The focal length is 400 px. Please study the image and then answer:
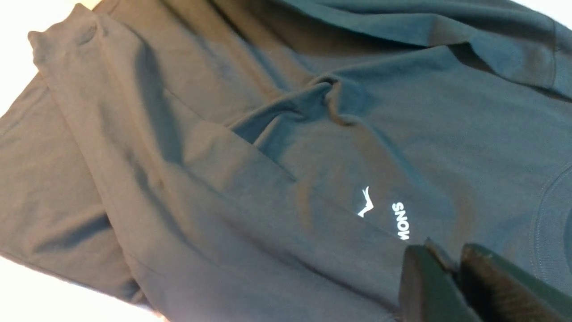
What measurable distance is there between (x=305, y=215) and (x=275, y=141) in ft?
0.277

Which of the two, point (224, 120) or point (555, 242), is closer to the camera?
point (555, 242)

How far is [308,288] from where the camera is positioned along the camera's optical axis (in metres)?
0.323

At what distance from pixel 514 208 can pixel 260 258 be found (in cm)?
21.3

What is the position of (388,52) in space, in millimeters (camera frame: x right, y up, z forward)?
(101, 124, 435)

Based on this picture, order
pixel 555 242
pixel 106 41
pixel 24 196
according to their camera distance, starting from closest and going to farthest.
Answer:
pixel 555 242 → pixel 24 196 → pixel 106 41

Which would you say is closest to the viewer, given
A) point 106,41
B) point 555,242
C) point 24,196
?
point 555,242

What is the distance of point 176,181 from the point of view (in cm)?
38.4

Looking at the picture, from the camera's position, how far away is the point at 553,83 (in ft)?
1.254

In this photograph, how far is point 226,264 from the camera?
1.118 feet

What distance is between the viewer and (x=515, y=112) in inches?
14.91

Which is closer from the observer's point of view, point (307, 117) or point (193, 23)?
point (307, 117)

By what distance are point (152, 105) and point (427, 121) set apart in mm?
283

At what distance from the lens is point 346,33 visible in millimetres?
455

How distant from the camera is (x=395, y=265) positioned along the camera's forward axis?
1.059 feet

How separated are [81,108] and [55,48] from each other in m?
0.114

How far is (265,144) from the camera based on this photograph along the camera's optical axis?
0.396m

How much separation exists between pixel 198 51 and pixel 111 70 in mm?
103

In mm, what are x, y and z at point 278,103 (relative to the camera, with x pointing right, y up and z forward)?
(-16, 66, 412)

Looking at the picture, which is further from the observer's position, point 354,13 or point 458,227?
point 354,13

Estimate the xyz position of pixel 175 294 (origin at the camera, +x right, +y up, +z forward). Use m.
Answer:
(-0.097, -0.104, 0.333)

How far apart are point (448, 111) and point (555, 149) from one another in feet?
0.313

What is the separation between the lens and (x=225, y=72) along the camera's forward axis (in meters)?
0.448
